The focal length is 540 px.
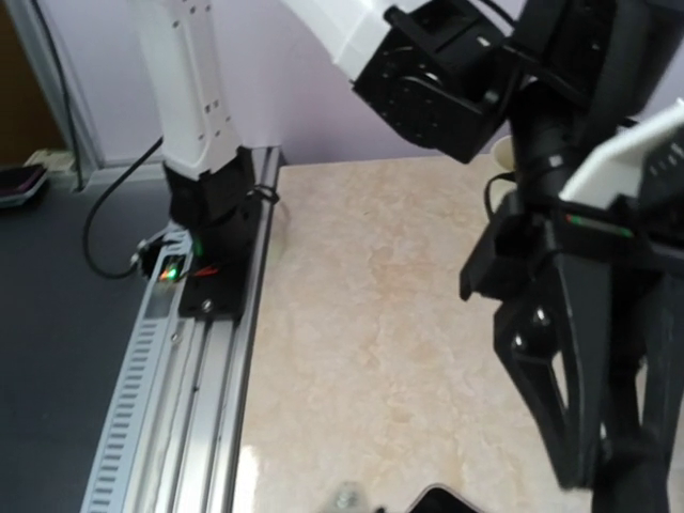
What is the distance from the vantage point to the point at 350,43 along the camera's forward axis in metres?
0.281

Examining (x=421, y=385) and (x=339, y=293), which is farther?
(x=339, y=293)

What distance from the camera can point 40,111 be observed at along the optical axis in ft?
4.370

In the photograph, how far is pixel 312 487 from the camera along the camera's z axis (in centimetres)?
42.8

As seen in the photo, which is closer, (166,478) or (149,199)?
(166,478)

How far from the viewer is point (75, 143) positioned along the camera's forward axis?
72.0cm

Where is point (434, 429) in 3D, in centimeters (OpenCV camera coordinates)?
(8.4, 14.9, 45.5)

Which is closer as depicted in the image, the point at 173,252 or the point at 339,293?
the point at 339,293

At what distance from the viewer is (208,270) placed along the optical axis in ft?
1.956

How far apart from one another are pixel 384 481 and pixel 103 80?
627 mm

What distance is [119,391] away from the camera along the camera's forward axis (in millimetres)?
507

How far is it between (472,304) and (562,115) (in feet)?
1.065

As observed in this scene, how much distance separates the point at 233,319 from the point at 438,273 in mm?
224

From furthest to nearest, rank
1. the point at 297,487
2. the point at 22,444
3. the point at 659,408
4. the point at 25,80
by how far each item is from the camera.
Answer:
1. the point at 25,80
2. the point at 22,444
3. the point at 297,487
4. the point at 659,408

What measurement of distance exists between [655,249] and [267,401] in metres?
0.375

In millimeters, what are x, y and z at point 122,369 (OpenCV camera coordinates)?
(-218, 114, 526)

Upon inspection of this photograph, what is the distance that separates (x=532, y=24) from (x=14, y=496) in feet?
1.775

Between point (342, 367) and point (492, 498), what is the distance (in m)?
0.181

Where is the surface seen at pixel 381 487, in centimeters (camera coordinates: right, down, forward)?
(3.6, 18.8, 42.3)

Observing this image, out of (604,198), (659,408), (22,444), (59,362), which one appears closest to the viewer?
(659,408)

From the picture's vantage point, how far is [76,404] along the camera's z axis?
0.499 m

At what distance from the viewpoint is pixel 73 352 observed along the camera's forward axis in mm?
545

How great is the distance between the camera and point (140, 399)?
49.9 centimetres
